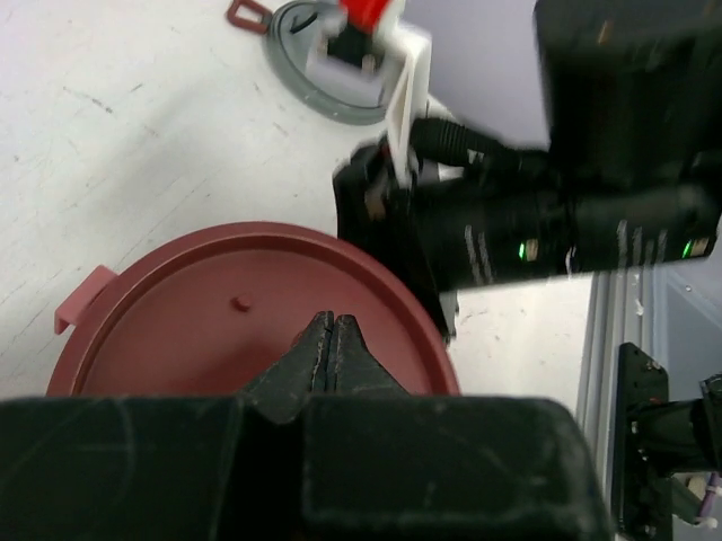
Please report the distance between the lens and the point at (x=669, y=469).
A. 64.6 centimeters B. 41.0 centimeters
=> B. 41.0 centimeters
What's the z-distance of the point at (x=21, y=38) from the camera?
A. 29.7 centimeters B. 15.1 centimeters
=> A. 29.7 centimeters
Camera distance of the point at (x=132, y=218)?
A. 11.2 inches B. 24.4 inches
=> A. 11.2 inches
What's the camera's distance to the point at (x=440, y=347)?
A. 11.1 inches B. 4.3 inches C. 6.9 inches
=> C. 6.9 inches
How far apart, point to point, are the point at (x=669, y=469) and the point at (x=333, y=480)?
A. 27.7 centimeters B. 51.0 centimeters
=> B. 51.0 centimeters
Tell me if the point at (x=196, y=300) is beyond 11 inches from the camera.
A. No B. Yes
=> A. No
